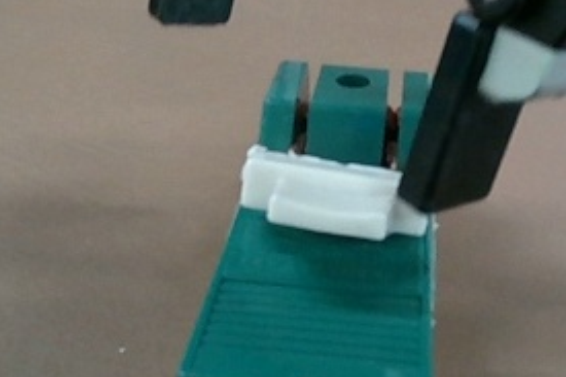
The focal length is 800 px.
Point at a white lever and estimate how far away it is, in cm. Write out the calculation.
Pixel: (320, 202)
Edge pixels: (327, 234), (339, 163)
Size in the image = sqrt((339 - 327)**2 + (234 - 163)**2) = 72 px
Actual size ~ 1.4 cm
Depth = focal length * actual size / size in the image = 800 * 1.4 / 72 = 15.6 cm
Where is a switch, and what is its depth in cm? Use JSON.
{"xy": [311, 349], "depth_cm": 14.0}
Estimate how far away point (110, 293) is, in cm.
19.6
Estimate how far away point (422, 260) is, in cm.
16.5
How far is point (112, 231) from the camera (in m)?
0.22
